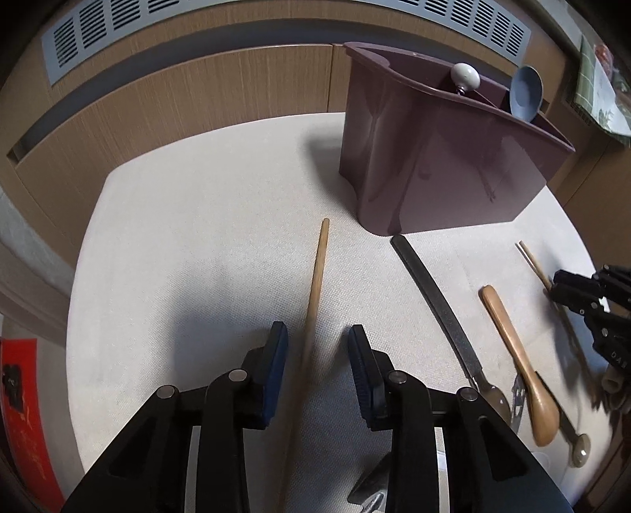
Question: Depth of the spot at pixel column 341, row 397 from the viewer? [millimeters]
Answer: 114 mm

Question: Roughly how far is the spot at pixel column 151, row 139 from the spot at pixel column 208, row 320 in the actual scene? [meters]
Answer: 0.235 m

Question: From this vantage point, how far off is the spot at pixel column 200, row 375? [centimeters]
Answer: 11.6 cm

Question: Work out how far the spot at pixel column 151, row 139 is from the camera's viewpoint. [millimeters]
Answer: 207 mm

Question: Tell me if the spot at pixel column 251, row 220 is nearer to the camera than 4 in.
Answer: nope

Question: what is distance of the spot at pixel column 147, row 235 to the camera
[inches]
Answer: 6.2 in

